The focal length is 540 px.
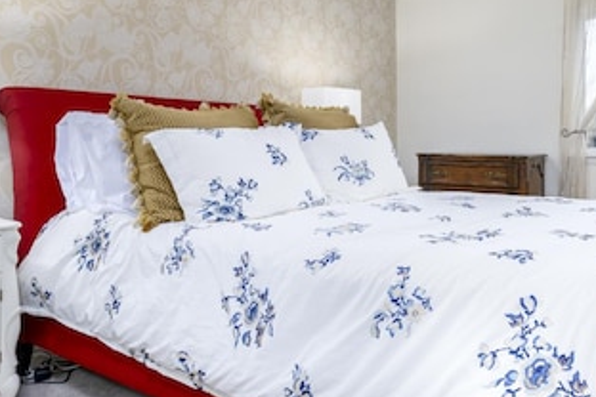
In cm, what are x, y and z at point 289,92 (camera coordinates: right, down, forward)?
(-5, -79, 390)

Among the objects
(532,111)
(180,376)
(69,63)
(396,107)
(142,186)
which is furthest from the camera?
(396,107)

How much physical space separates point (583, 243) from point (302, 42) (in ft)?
9.51

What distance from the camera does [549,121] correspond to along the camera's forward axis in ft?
14.1

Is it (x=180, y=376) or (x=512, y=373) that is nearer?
(x=512, y=373)

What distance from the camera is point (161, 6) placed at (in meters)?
3.02

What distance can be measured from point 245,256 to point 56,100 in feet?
4.49

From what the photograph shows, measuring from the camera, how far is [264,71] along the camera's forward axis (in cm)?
369

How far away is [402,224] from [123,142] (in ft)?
3.91

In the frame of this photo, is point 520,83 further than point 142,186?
Yes

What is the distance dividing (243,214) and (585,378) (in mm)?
1315

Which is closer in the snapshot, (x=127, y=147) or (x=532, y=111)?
(x=127, y=147)

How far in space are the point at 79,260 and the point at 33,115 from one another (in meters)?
0.71

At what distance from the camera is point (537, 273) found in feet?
4.03

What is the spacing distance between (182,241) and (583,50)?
3686mm

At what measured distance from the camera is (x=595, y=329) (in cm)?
109

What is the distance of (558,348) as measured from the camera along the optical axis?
1.10 meters

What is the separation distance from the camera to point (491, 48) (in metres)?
4.55

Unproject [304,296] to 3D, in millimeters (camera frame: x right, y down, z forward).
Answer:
(26, 264, 1508)

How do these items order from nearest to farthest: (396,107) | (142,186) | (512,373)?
(512,373)
(142,186)
(396,107)

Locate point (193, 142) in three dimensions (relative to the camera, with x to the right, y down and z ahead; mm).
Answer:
(-400, -230, 2156)

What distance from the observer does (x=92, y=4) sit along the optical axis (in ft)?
8.99

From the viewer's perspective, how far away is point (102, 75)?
281cm
